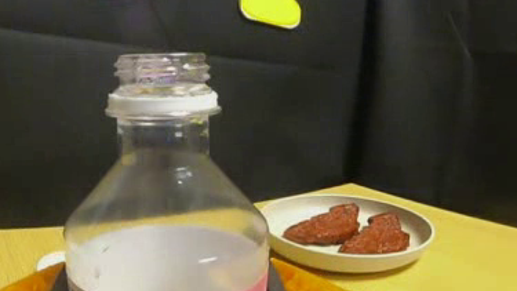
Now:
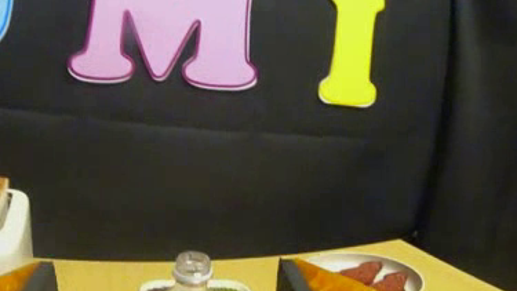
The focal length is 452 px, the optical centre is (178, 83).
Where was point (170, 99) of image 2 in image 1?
[58, 0]
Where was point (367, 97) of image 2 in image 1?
[292, 16]
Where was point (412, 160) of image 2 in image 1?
[340, 98]
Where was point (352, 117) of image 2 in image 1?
[276, 40]
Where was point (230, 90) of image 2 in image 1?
out of view
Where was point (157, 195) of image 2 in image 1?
[46, 133]
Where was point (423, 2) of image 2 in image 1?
out of view
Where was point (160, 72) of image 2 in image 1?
out of view
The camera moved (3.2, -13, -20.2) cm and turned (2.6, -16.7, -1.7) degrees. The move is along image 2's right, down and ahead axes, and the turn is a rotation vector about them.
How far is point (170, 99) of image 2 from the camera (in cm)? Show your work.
Same point in image 1: (58, 0)
Lens distortion: too large to triangulate
Estimated depth ≈ 78.3 cm
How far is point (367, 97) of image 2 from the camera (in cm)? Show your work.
Same point in image 1: (292, 16)
Lens distortion: too large to triangulate
Estimated depth ≈ 95.4 cm
